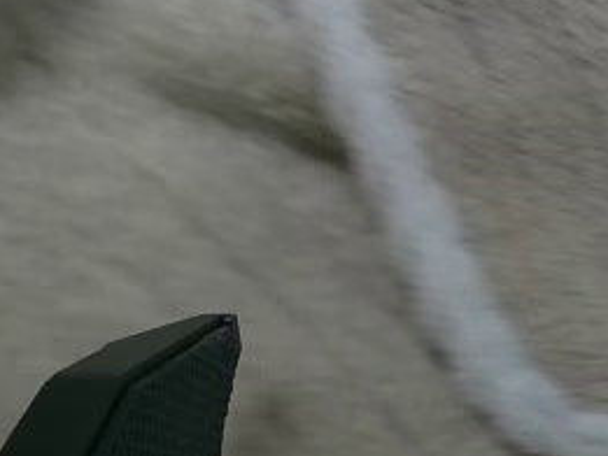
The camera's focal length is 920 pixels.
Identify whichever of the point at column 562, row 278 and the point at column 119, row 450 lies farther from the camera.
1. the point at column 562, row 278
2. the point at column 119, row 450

1

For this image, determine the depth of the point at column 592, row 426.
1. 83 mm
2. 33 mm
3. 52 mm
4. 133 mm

4

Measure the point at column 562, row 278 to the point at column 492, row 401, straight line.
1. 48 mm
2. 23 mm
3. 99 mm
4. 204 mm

2

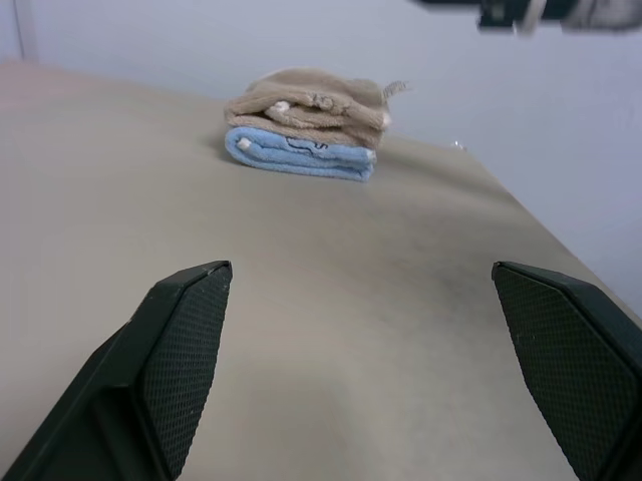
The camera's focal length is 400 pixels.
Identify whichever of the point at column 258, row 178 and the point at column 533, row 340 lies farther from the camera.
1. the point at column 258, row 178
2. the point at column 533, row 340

1

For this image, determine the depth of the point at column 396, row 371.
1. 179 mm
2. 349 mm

1

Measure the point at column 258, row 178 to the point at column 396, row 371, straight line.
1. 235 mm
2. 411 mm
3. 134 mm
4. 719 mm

1

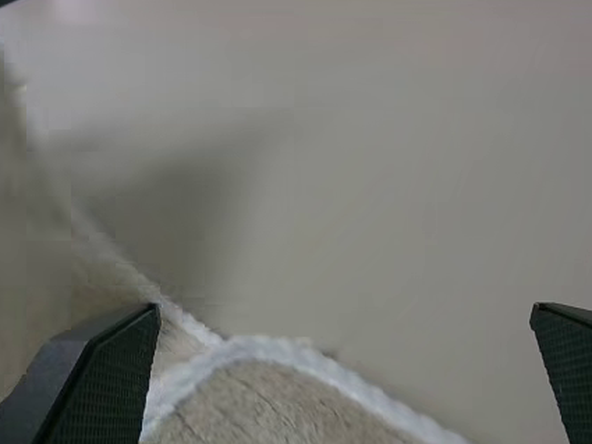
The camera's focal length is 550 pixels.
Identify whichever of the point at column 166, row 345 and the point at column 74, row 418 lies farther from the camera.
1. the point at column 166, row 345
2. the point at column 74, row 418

1

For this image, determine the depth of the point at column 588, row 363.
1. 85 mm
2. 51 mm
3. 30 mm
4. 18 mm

1

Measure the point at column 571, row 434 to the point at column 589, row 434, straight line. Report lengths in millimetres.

7 mm

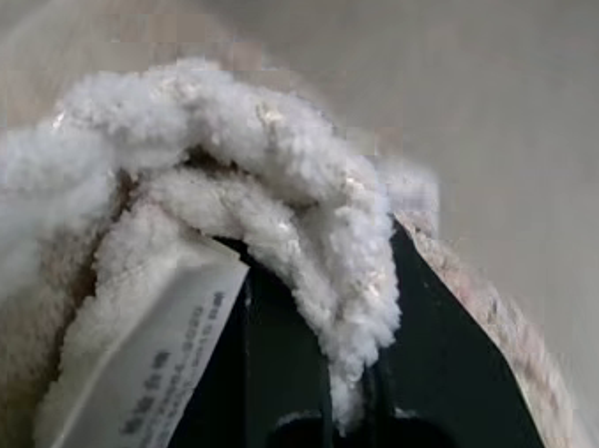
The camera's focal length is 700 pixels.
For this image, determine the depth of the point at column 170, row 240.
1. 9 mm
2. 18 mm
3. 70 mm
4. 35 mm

3

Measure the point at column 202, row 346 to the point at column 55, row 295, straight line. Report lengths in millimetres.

18 mm

